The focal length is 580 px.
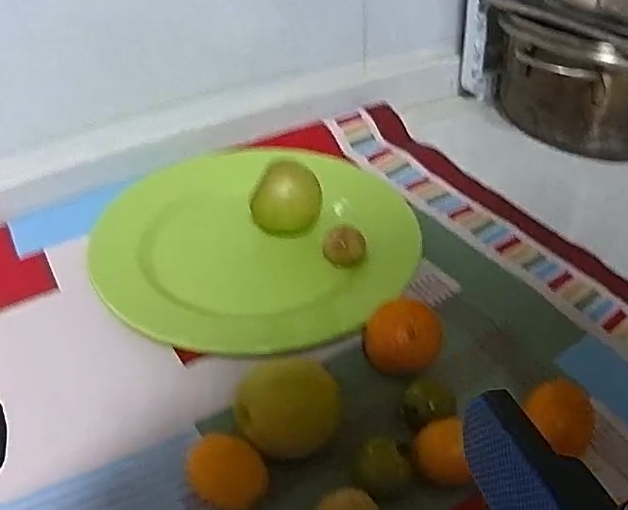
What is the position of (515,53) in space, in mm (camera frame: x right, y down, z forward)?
(200, -191, 517)

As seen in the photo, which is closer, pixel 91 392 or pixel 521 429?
pixel 521 429

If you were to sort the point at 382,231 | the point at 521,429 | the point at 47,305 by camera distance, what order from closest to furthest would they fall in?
the point at 521,429 < the point at 47,305 < the point at 382,231

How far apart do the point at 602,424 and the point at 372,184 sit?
24.0cm

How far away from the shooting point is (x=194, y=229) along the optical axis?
1.339 feet

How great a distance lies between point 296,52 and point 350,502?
396mm

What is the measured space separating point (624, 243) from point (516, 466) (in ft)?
1.265

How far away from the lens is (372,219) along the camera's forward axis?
406mm

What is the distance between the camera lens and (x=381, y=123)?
525mm

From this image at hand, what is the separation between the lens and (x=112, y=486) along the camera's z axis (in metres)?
0.249

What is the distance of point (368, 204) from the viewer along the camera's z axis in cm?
41.8

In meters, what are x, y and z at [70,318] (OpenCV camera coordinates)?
(-0.152, 0.041, 0.341)

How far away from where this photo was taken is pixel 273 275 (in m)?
0.370

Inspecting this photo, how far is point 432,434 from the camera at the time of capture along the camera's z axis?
25.0 centimetres

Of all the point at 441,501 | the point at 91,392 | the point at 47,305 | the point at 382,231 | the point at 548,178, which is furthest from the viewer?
the point at 548,178

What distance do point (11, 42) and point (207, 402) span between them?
28.3 centimetres

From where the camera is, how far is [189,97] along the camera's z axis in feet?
1.517

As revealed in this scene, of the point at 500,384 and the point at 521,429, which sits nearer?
the point at 521,429

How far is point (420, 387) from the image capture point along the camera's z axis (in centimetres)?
27.6

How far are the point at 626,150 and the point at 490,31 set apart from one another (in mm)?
190

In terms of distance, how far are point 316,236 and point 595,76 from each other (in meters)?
0.296

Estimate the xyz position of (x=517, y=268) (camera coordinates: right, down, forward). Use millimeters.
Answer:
(141, 10, 385)

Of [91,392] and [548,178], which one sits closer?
[91,392]
